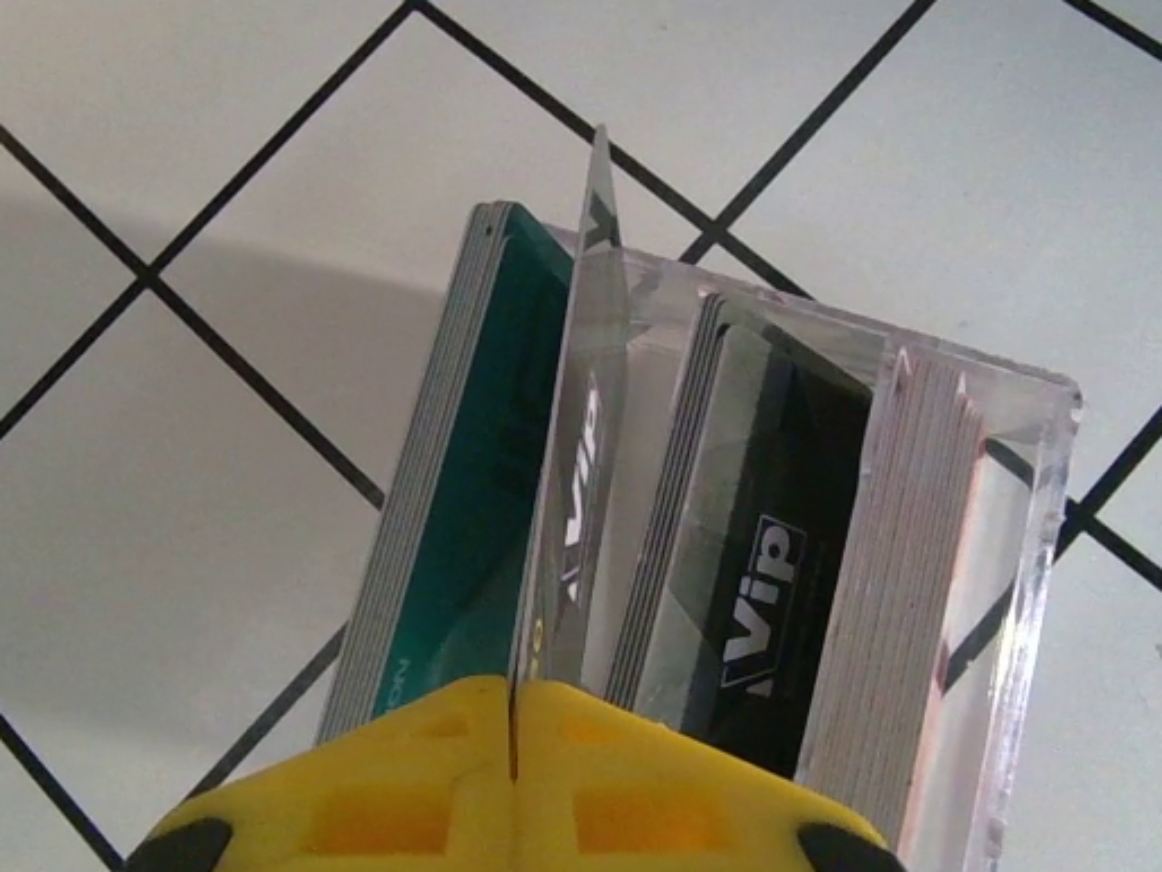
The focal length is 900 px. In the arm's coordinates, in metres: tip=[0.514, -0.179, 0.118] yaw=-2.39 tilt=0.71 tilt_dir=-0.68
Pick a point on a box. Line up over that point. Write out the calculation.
Box: pixel (1009, 513)
Spot straight below the gripper: (560, 677)
Offset right in the image: about 0.097 m
Offset up in the image: about 0.035 m
Image right, in the arm's axes = (cos(yaw), sin(yaw)) = (cos(-2.39), sin(-2.39)) = (-0.731, -0.683)
Image up, in the arm's axes = (-sin(yaw), cos(yaw)) = (0.683, -0.731)
Move = offset right * image right + offset up * image up = 0.097 * (-0.731, -0.683) + 0.035 * (0.683, -0.731) = (-0.047, -0.092) m
Target = tip + move = (0.514, -0.179) + (-0.047, -0.092) = (0.467, -0.271) m
Length of the move = sqrt((-0.047)^2 + (-0.092)^2) = 0.103 m
Lined up to begin with (within 0.02 m)? 0.103 >= 0.02, so no
